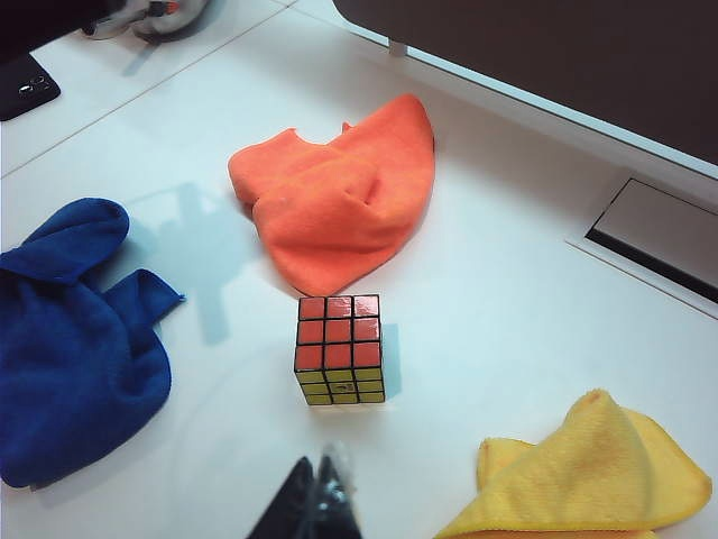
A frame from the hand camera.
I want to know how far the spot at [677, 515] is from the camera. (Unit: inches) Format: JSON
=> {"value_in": 11.6}
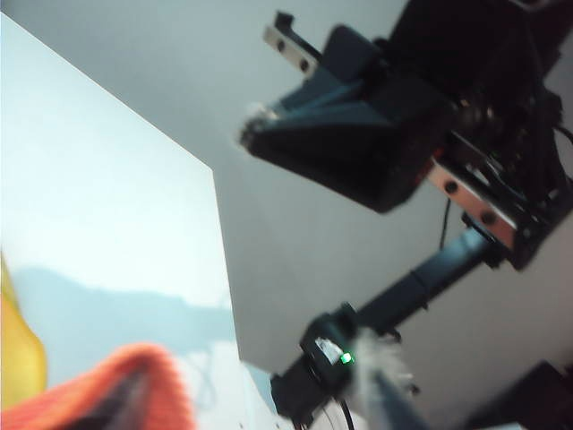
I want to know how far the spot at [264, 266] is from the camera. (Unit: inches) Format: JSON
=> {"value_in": 55.9}
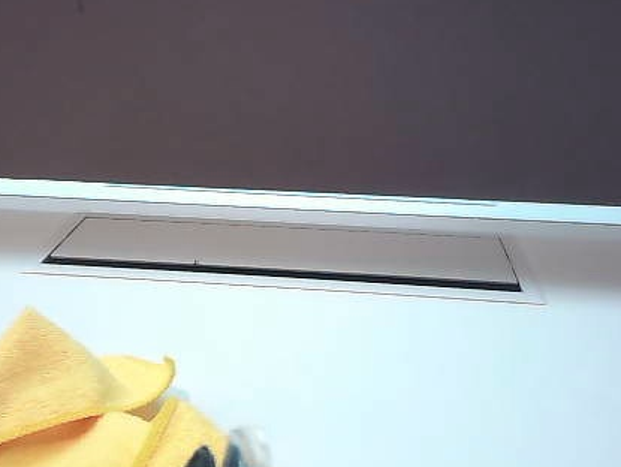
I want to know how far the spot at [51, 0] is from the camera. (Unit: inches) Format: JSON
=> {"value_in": 22.4}
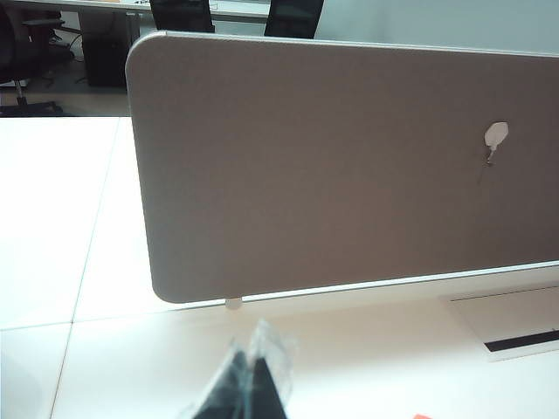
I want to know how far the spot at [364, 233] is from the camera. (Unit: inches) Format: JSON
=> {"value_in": 20.5}
